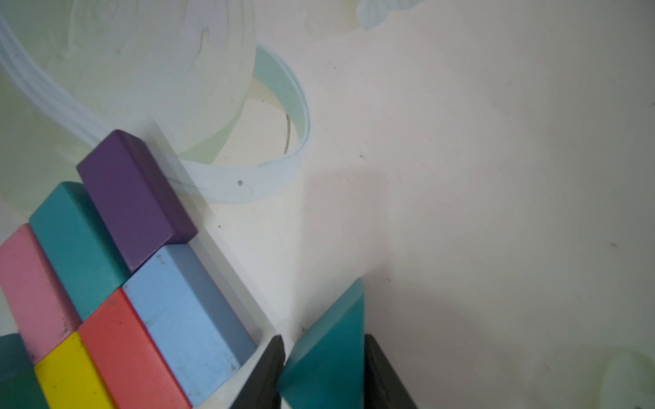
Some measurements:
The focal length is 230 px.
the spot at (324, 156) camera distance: 109 mm.
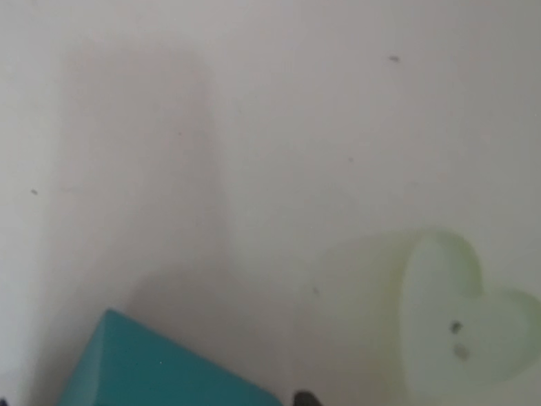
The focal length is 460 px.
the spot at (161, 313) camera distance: 105 mm.
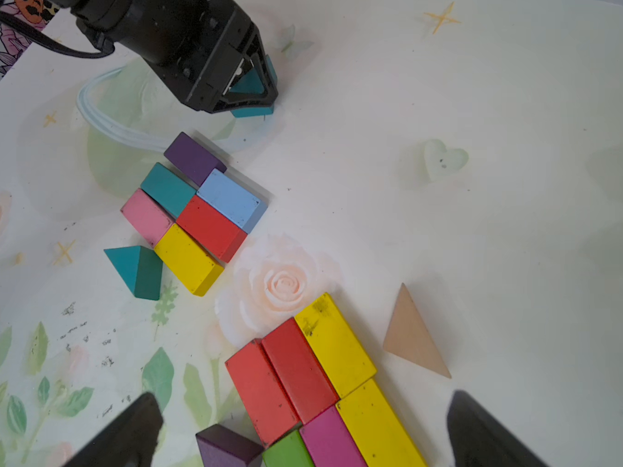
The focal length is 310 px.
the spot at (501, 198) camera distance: 229 mm.
